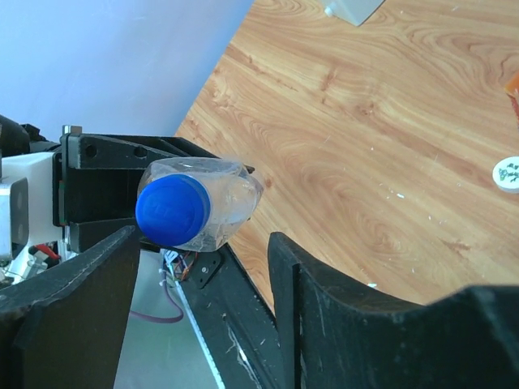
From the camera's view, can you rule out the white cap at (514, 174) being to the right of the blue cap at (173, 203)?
No.
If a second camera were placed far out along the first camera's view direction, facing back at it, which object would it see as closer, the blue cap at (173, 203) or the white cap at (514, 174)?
The white cap.
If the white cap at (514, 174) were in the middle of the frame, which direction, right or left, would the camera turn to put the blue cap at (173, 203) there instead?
Left.
